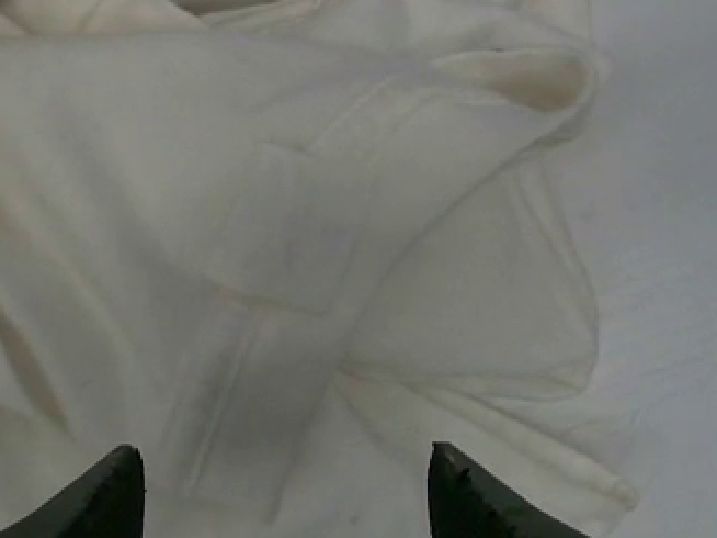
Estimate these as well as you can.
In camera coordinates, the spot at pixel (316, 161) has a depth of 0.173 m.
The spot at pixel (40, 326) sits 0.174 m from the camera.
Looking through the camera, the spot at pixel (292, 363) is about 0.177 m away.
The distance from the camera to the spot at pixel (246, 47) is 0.182 m.
The camera's distance to the spot at pixel (224, 464) comes out to 0.180 m.
